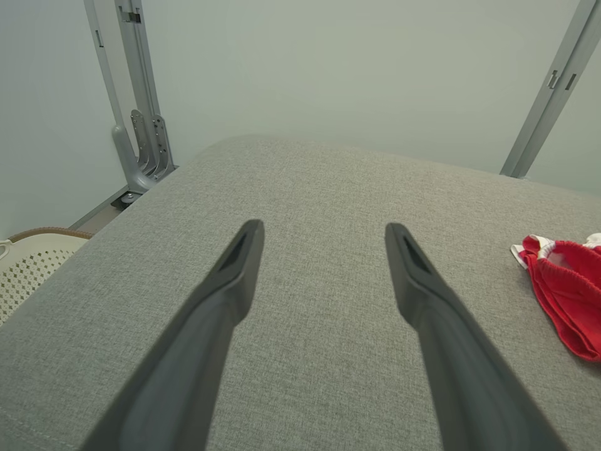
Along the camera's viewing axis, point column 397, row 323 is 22.5 cm out.
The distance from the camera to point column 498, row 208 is 34.5 cm.
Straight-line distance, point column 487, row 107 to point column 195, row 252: 64.3 cm.
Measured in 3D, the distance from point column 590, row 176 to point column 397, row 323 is 70.7 cm.
